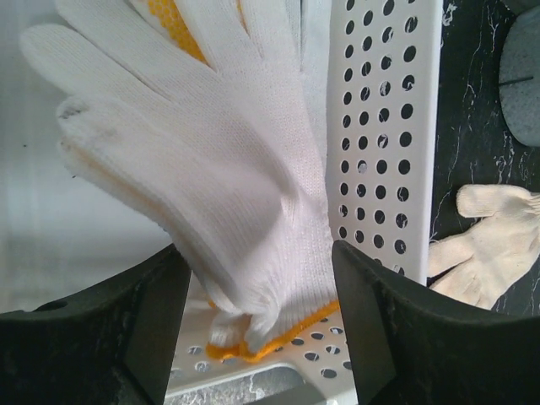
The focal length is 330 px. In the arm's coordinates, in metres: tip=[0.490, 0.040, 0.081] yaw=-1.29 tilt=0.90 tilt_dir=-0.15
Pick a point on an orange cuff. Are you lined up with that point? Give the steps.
Orange cuff: pixel (249, 355)
Spot straight below the gripper: (258, 245)
Offset right in the image ≈ 0.003 m
Offset up in the image ≈ -0.062 m
Image right, in the arm's axes = (cos(yaw), sin(yaw)) = (cos(-1.29), sin(-1.29)) = (0.277, -0.961)
Image up, in the arm's axes = (-sin(yaw), cos(yaw)) = (0.961, 0.277)
Move = offset right * image right + offset up * image up = 0.003 * (0.277, -0.961) + (-0.062) * (0.961, 0.277) = (-0.059, -0.020) m
Target = tip + move = (0.490, 0.040) + (-0.059, -0.020) = (0.431, 0.020) m
Distance to move = sqrt((-0.059)^2 + (-0.020)^2) = 0.062 m
Lined up (within 0.02 m)? 0.062 >= 0.02, so no
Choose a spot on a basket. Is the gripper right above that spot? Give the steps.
Basket: pixel (380, 126)
Spot straight below the gripper: (258, 245)
Offset right in the image ≈ 0.085 m
Offset up in the image ≈ 0.061 m
Image right, in the arm's axes = (cos(yaw), sin(yaw)) = (cos(-1.29), sin(-1.29)) = (0.277, -0.961)
Image up, in the arm's axes = (-sin(yaw), cos(yaw)) = (0.961, 0.277)
Move = offset right * image right + offset up * image up = 0.085 * (0.277, -0.961) + 0.061 * (0.961, 0.277) = (0.082, -0.065) m
Target = tip + move = (0.490, 0.040) + (0.082, -0.065) = (0.572, -0.025) m
Distance to move = sqrt(0.082^2 + (-0.065)^2) = 0.105 m
Lined up (within 0.02 m)? 0.105 >= 0.02, so no
